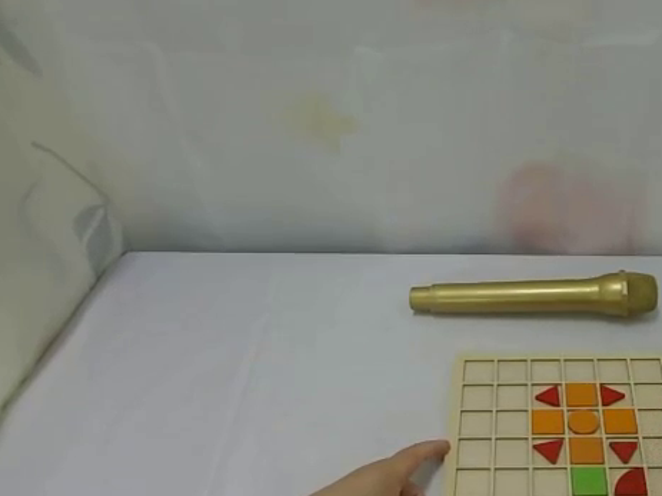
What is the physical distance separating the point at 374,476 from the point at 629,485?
0.634 ft

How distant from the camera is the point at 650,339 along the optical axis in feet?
1.868

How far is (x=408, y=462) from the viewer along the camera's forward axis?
47.8 centimetres

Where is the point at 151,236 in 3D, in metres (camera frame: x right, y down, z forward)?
(-0.190, -0.012, 0.836)

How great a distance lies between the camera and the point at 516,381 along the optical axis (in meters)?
0.563

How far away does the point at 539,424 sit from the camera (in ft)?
1.704

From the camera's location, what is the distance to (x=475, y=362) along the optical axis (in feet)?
1.952

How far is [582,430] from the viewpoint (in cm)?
50.3

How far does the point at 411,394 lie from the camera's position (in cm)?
58.0

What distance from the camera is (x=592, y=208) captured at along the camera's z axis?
2.163 feet

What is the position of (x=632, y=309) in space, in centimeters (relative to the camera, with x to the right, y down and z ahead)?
(27.6, 6.1, 58.1)

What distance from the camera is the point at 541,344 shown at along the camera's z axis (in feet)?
1.947

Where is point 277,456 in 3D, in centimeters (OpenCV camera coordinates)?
(-4.3, 18.8, 56.5)

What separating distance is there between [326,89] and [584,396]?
0.384 metres

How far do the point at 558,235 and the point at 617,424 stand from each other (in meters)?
0.264
